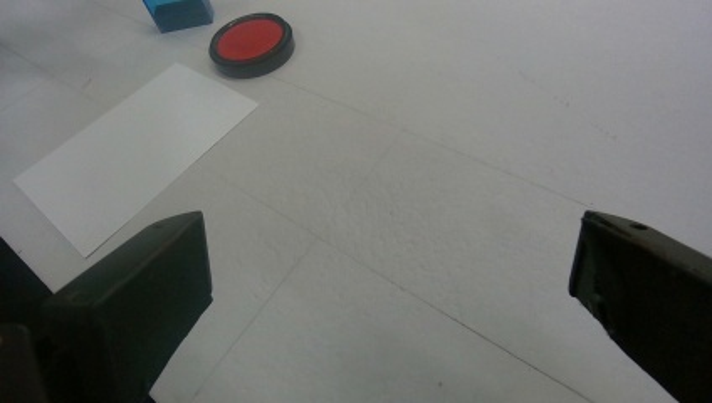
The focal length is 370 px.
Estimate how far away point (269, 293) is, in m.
0.190
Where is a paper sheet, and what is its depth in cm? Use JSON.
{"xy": [93, 183], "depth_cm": 24.6}
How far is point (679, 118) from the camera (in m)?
0.220
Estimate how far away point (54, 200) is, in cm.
24.2
